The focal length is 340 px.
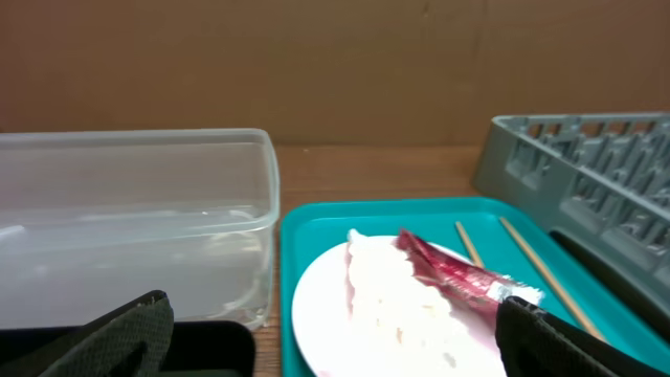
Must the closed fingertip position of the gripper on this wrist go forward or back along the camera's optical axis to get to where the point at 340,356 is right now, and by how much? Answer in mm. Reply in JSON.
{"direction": "forward", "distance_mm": 145}

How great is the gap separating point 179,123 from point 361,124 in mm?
316

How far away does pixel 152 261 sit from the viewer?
0.771 ft

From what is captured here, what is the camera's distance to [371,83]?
58.0 cm

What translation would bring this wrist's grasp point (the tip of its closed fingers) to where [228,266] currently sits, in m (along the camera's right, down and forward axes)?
(-0.077, 0.022, 0.152)

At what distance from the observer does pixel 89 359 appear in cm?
6.4

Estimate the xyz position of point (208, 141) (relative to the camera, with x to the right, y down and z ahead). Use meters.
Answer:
(-0.140, -0.053, 0.373)

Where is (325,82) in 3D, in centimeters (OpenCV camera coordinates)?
(-1.8, -18.1, 57.1)

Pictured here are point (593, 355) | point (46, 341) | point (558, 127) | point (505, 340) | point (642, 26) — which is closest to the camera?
point (593, 355)

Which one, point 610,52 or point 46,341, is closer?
point 46,341

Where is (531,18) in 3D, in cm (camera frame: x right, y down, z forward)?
(32.2, -28.3, 55.6)

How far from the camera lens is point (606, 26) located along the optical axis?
577mm

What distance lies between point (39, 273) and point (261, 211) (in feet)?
0.680

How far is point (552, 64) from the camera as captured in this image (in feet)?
1.967

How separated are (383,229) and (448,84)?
1.093 ft

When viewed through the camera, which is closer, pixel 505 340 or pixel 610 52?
pixel 505 340

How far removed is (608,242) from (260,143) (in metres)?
0.362

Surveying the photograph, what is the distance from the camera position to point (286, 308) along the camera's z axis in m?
0.286

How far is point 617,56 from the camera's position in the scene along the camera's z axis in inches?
23.84

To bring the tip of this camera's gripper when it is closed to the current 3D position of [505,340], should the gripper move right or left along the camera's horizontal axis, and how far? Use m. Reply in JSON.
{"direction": "right", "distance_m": 0.047}

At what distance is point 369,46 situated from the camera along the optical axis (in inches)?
21.61

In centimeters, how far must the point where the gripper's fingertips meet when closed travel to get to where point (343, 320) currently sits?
19.4

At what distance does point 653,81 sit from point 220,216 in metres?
0.811

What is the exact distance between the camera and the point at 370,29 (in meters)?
0.536

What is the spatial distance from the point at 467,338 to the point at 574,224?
0.193m

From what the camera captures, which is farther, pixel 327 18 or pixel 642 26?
pixel 642 26

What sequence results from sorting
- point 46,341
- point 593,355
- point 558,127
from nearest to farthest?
1. point 593,355
2. point 46,341
3. point 558,127
